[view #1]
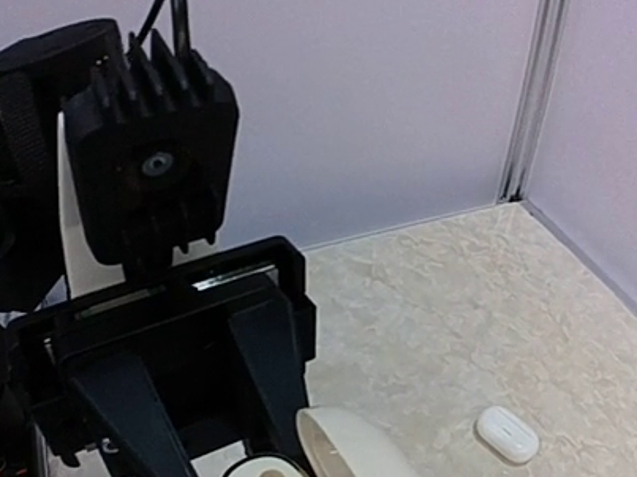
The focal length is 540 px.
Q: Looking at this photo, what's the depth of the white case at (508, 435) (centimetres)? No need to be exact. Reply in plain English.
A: 46 centimeters, roughly.
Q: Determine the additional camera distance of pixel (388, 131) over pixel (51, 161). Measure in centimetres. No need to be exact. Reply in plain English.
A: 52 centimeters.
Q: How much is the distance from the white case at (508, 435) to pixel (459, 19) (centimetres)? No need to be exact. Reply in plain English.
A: My estimate is 50 centimeters.
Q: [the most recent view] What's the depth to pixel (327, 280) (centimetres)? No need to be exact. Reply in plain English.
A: It's about 66 centimeters away.
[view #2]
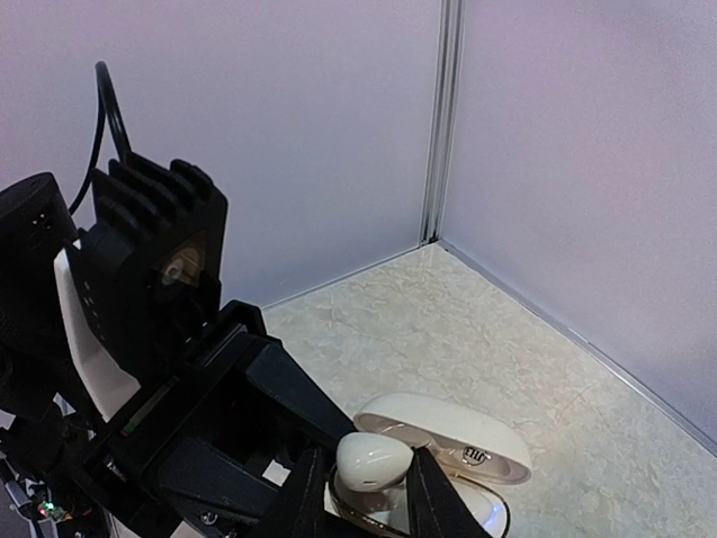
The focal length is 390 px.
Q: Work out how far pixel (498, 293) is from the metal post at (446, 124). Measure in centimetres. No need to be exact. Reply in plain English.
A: Straight line: 33 centimeters.
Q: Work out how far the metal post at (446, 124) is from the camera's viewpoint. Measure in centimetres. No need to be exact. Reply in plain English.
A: I'd say 69 centimeters.
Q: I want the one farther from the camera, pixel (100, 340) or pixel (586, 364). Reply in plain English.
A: It's pixel (586, 364).
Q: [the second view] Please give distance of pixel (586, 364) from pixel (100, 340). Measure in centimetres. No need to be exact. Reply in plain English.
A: My estimate is 63 centimeters.
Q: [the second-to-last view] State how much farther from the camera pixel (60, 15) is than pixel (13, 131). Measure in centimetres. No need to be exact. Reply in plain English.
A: Pixel (60, 15) sits 28 centimeters further back.
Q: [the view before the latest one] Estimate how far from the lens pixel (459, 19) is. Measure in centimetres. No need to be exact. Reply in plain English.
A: I'd estimate 64 centimeters.
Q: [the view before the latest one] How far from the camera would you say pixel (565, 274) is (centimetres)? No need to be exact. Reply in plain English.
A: The depth is 67 centimeters.
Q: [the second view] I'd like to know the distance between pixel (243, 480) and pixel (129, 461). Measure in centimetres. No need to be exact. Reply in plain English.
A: They're about 4 centimeters apart.
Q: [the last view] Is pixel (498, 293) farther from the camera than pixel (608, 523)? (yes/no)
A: yes
